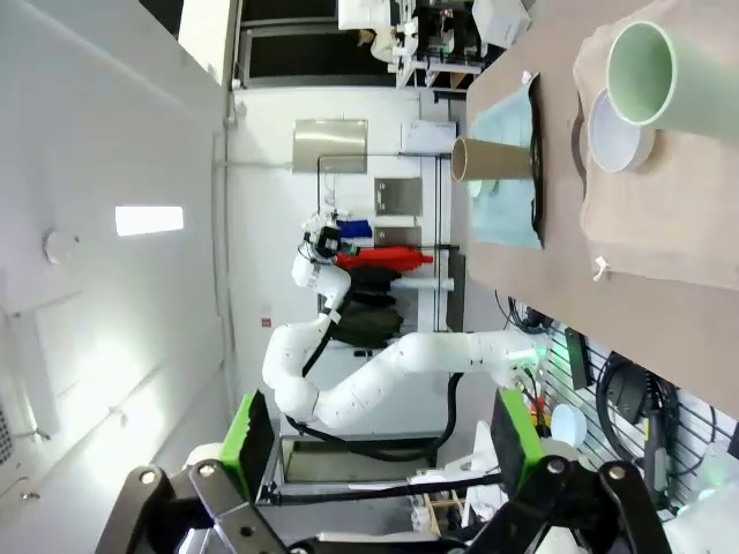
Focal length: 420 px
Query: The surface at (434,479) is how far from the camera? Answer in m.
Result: 1.09 meters
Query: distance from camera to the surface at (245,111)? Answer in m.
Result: 4.19 meters
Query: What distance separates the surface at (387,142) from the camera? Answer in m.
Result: 4.35 meters
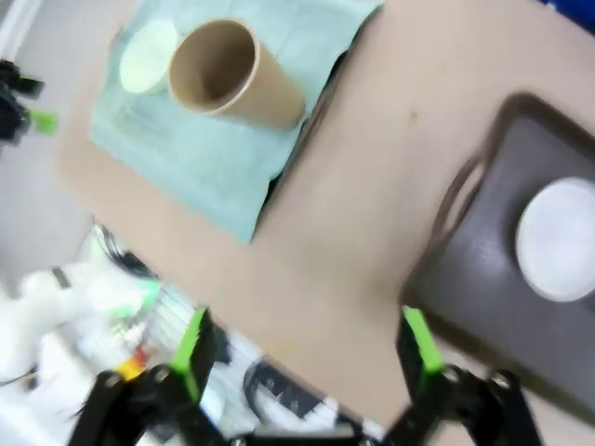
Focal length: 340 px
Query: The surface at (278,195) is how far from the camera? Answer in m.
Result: 0.41 meters
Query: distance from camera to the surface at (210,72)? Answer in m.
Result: 0.30 meters
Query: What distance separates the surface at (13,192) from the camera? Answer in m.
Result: 2.14 meters
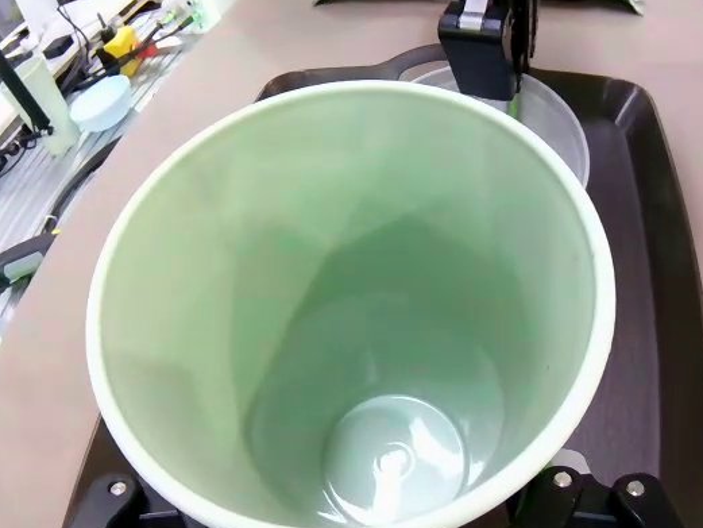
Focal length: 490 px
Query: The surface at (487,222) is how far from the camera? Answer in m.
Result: 0.12 meters
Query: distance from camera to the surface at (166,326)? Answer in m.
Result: 0.11 meters
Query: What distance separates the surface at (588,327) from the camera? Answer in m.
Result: 0.07 meters
